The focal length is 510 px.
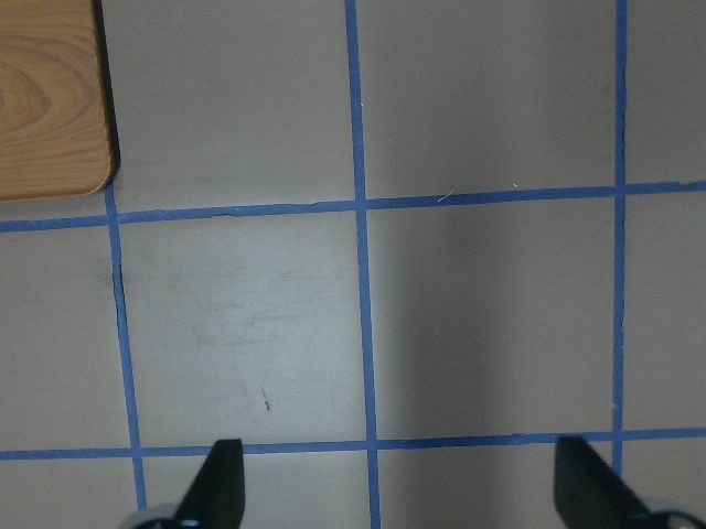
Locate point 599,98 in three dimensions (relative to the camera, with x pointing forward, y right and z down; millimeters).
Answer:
(462, 219, -150)

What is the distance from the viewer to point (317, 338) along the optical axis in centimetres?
49.9

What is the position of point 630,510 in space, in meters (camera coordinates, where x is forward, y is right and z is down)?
(0.110, 0.059, 0.054)

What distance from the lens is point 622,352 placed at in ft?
1.603

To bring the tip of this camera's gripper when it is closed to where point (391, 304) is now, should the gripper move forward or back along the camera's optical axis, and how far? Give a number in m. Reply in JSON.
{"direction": "forward", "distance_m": 0.332}

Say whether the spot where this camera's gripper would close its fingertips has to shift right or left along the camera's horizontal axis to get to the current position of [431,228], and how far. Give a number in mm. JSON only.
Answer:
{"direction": "right", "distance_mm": 58}

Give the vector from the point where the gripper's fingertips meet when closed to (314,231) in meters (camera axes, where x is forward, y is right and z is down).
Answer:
(0.327, -0.053, -0.089)

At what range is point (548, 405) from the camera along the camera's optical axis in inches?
19.59

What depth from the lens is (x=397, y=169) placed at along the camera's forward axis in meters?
0.477

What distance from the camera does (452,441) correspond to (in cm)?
50.6

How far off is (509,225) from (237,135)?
0.881 feet

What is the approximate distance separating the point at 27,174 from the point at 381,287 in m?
0.357

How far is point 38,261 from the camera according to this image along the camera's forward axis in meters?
0.501

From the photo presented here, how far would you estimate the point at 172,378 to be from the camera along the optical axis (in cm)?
51.0

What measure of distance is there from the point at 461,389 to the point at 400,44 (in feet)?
1.085

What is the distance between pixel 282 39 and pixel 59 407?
42.7 cm

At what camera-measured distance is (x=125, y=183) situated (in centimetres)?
48.9

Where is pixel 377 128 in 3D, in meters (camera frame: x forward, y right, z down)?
(0.474, 0.018, -0.126)

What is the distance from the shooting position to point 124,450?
0.521 meters

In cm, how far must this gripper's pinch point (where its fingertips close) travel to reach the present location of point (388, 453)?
37.4

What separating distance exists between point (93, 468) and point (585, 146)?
0.581m

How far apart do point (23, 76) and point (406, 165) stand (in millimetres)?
370

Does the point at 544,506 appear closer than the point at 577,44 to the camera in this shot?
No

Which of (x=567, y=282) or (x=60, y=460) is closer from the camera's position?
(x=567, y=282)

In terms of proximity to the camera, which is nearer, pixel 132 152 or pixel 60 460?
pixel 132 152
